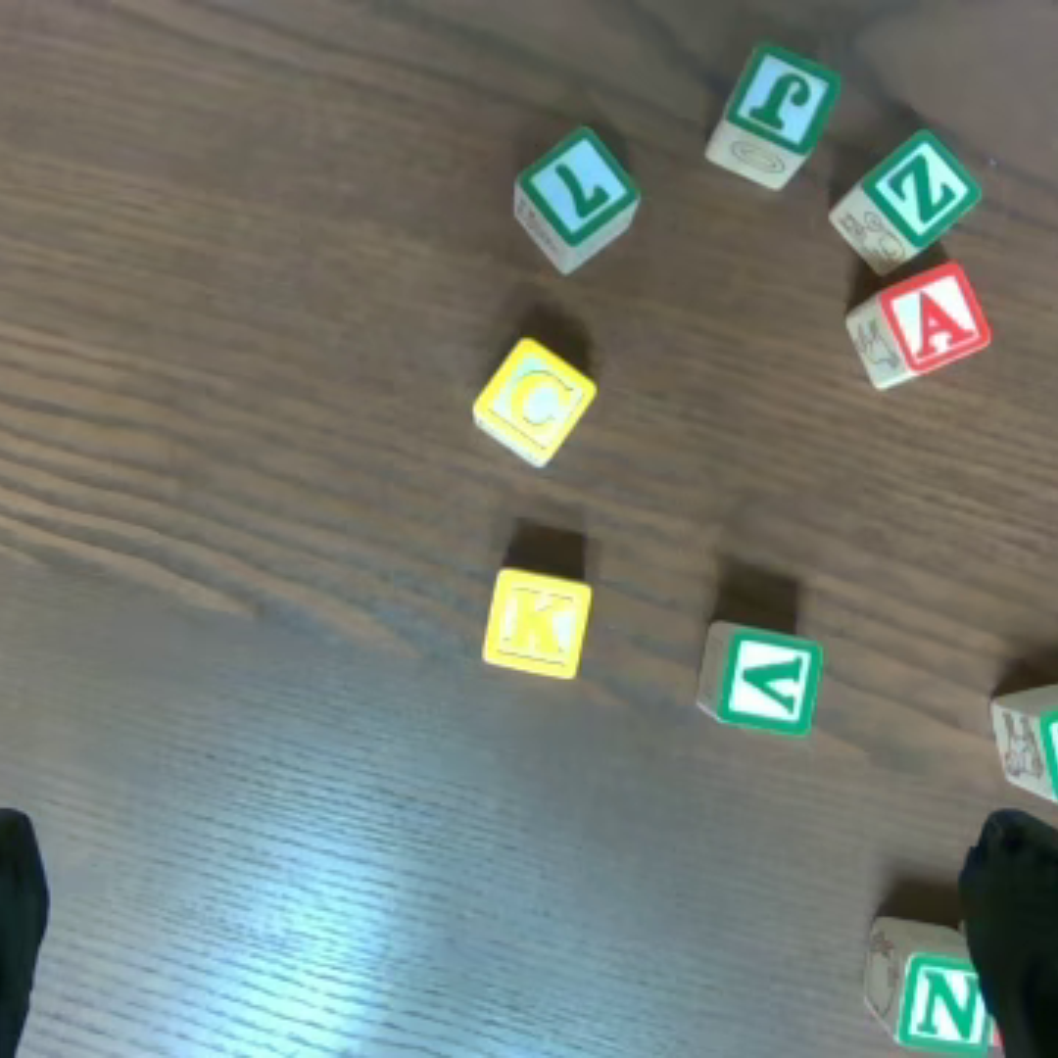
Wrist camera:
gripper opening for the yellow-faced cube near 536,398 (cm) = 3.0
